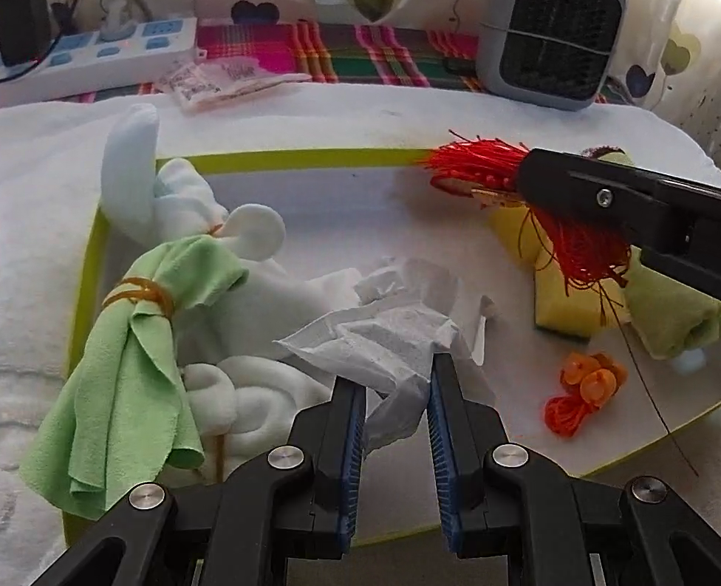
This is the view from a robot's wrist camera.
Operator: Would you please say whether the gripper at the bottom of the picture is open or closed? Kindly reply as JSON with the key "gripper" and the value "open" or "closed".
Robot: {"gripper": "open"}
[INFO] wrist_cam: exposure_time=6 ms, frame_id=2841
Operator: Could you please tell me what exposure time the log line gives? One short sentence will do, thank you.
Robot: The exposure time is 6 ms.
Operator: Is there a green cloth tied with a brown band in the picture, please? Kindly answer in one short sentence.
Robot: Yes, there is a green cloth tied with a brown band.
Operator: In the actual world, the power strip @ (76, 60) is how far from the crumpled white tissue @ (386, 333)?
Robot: about 32.5 cm
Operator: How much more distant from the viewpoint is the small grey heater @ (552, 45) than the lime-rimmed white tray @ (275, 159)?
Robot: about 11.1 cm
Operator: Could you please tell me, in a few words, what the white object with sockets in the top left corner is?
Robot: A power strip
